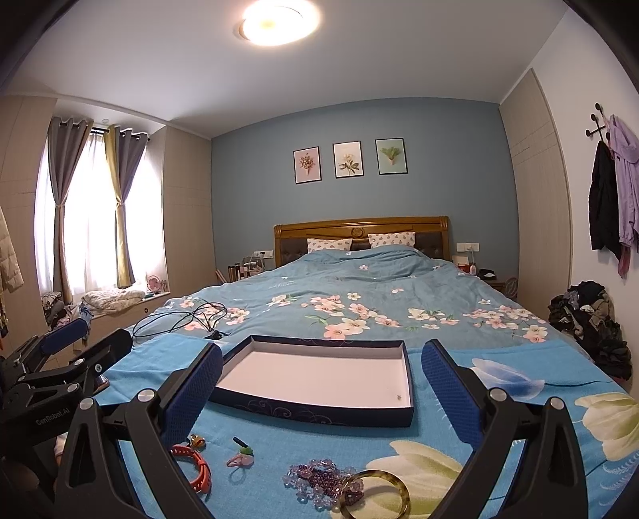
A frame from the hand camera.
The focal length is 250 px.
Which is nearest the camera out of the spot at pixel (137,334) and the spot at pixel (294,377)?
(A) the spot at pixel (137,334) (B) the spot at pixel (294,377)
B
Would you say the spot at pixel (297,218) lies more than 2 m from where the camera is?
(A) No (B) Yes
B
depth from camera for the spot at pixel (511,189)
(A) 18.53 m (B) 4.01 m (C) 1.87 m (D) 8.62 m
C
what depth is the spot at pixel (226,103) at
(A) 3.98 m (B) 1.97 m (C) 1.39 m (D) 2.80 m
B
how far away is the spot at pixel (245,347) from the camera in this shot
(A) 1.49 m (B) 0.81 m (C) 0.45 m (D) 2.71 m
C
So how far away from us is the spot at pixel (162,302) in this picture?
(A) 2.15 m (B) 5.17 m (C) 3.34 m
A
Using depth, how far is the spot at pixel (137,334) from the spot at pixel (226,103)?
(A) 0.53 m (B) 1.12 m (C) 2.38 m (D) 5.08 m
C
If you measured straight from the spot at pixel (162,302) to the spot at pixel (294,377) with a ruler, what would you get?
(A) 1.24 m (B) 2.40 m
B
